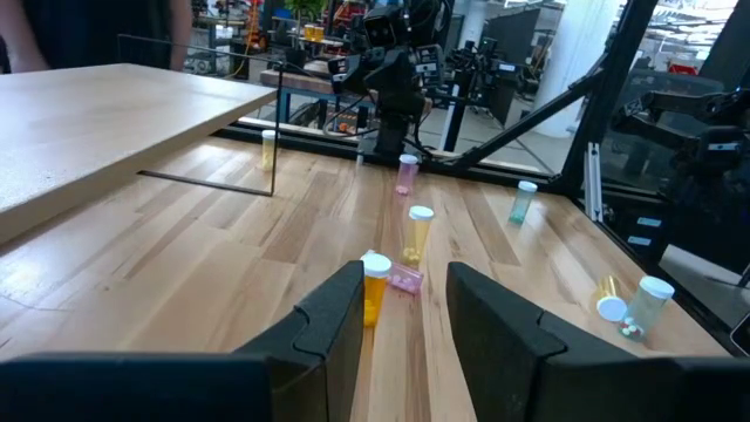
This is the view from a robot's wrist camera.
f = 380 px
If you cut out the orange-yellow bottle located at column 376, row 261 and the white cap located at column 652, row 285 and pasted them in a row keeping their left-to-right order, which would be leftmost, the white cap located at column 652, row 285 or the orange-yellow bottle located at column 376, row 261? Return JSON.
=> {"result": "the orange-yellow bottle"}
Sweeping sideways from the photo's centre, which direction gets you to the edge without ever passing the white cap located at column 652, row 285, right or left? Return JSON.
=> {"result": "left"}
